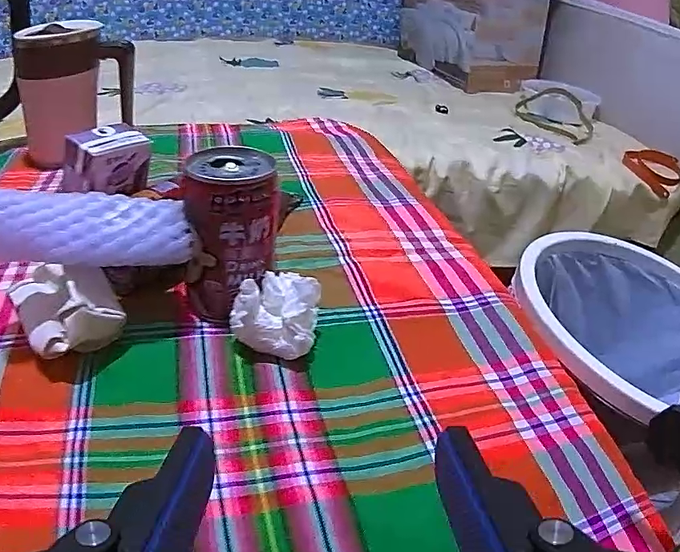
From where this photo was taken, how far away is the point at (410,360)?
~26.1 centimeters
Work out how far the point at (215,157) is from the camera's viewpoint.
~24.7 centimeters
which one is more distant the point at (650,392) or the point at (445,309)
the point at (650,392)
Please compare the point at (595,112) and the point at (372,424) and say which is nearer to the camera.
the point at (372,424)
how far is the point at (445,309) from the point at (650,392) in real life
~26.7 centimeters
